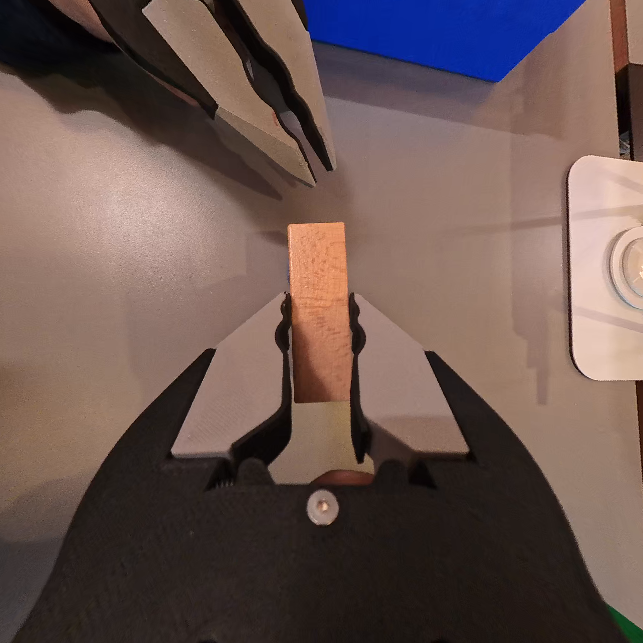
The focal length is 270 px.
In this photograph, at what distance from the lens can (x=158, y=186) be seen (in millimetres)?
215

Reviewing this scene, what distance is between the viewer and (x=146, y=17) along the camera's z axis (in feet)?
0.378

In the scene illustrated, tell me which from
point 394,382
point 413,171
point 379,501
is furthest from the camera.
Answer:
point 413,171

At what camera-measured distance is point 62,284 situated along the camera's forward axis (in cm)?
20.1

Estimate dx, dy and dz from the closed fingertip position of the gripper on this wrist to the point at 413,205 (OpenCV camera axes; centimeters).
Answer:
(8.5, -9.2, 9.5)

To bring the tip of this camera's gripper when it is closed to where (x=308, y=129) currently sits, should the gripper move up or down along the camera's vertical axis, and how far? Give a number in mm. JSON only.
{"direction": "up", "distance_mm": 100}

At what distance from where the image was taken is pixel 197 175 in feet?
0.720

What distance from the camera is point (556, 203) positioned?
10.67 inches

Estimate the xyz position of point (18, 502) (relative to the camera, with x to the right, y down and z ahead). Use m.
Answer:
(-0.214, 0.128, 0.191)

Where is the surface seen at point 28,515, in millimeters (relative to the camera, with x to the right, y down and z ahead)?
(-208, 137, 191)

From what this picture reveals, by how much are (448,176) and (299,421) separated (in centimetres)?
26.1

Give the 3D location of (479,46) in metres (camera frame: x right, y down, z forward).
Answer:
(0.135, -0.235, 0.230)

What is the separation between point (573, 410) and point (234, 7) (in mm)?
395

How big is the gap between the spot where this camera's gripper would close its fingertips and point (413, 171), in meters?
0.179

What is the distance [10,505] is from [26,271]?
0.166 meters

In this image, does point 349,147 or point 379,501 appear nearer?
point 379,501

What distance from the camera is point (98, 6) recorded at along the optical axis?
109 millimetres

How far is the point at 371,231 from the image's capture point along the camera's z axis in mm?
241

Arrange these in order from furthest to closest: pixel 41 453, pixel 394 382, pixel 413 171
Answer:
1. pixel 413 171
2. pixel 41 453
3. pixel 394 382

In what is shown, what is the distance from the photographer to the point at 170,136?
21.8 cm

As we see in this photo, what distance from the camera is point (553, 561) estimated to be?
0.047 m

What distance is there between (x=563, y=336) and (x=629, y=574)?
0.791 ft

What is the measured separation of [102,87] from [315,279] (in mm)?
245

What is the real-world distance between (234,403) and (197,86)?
0.149m

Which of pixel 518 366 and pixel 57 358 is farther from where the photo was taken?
pixel 518 366

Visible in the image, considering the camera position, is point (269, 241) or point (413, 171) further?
point (413, 171)

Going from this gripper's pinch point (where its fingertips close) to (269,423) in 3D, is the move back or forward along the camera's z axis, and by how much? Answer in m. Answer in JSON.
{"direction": "back", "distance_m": 0.084}
